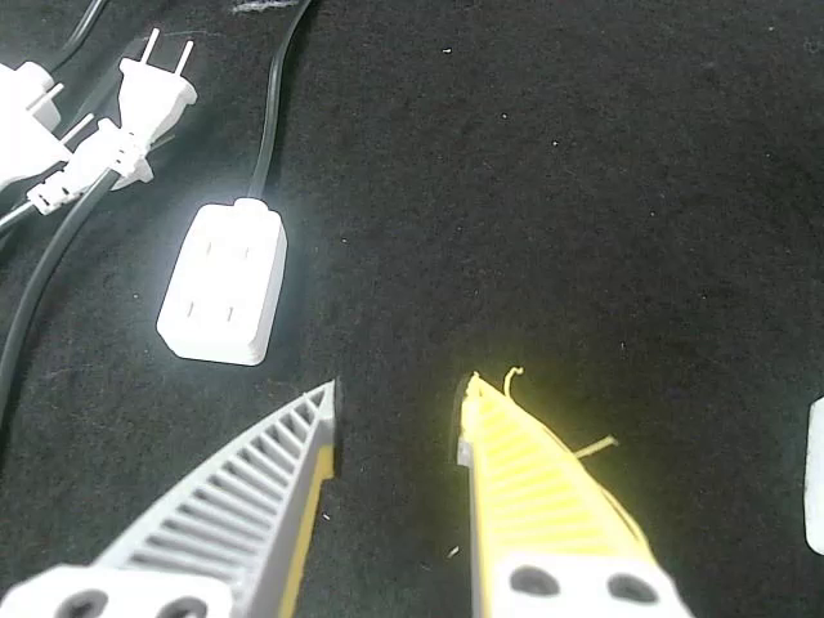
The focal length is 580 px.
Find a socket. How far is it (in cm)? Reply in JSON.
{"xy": [222, 300], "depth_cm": 17.5}
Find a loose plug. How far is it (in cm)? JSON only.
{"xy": [156, 80], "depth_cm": 19.6}
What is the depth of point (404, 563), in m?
0.167
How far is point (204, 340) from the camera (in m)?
0.173
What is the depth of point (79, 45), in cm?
23.1
